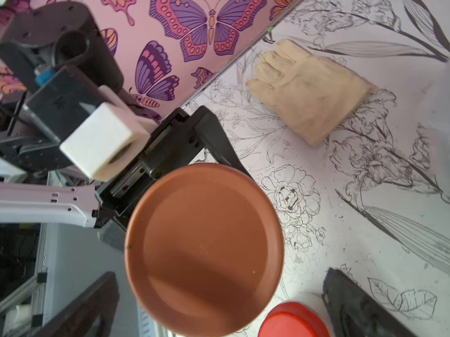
Suppose someone stood far beyond both objects, looking straight back toward the camera. Which would be farther from them, the beige glove or the brown lid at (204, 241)?
Answer:
the brown lid
If a cloth is pulled across the picture starting from the left edge, which gets covered first: the brown lid or the beige glove?
Answer:
the brown lid
Would moving the beige glove leftward in the camera view bring it horizontally closer to the brown lid?
Answer:
yes
Suppose the beige glove were placed in the brown lid's spot. Would it appear larger in the camera image than it does now?
Answer:
yes
